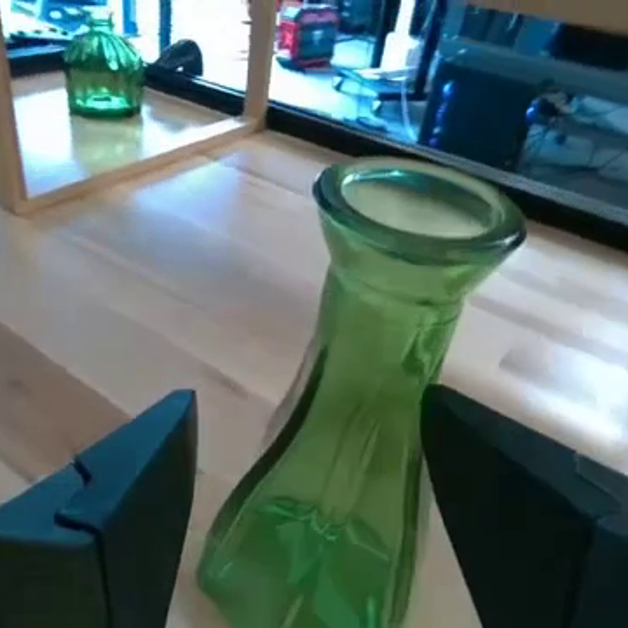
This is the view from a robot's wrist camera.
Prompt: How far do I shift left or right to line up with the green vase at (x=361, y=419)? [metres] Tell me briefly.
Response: About 0.01 meters right, I think.

